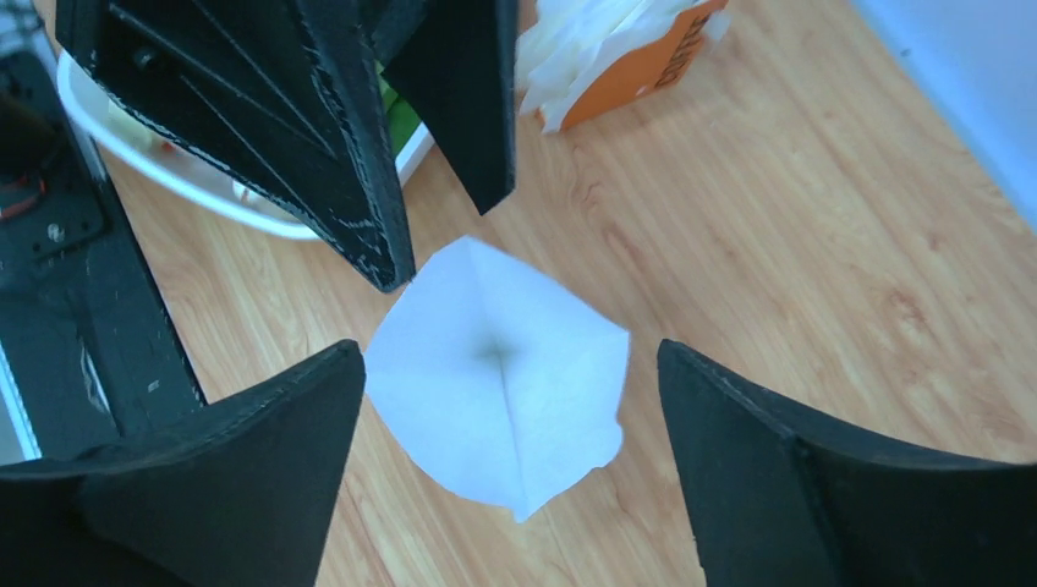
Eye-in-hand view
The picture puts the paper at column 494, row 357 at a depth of 10.5 in.
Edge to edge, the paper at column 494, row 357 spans 4.2 in.
